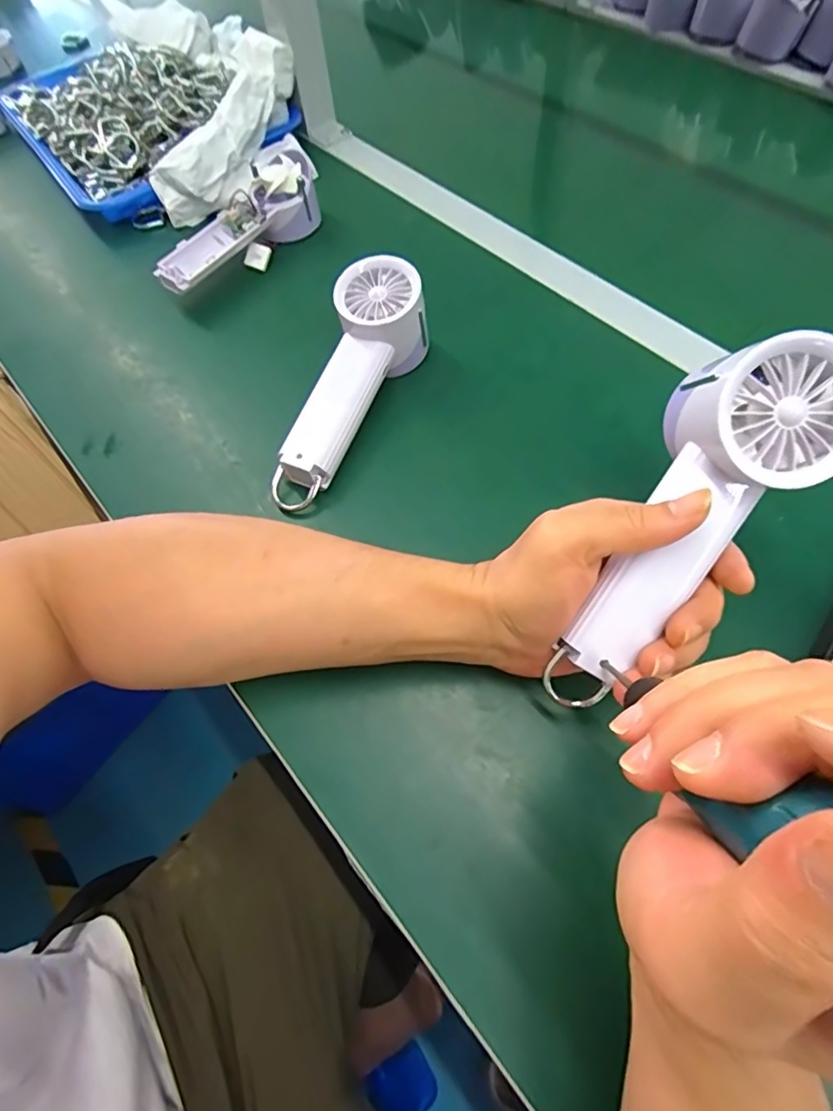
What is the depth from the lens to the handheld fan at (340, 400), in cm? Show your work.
Edge pixels: (389, 254), (302, 511)
Actual size across the line of sight: about 20.1 cm
Apparent size = sqrt((389 - 302)^2 + (511 - 254)^2) = 271 px
Focal length: about 550 px
Distance from the camera = focal length * actual size / apparent size = 550 * 20.1 / 271 = 40.8 cm
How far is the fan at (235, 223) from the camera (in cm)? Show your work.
Edge pixels: (308, 155), (176, 296)
Actual size across the line of sight: about 17.5 cm
Apparent size = sqrt((308 - 176)^2 + (296 - 155)^2) = 193 px
Distance from the camera = focal length * actual size / apparent size = 550 * 17.5 / 193 = 49.9 cm
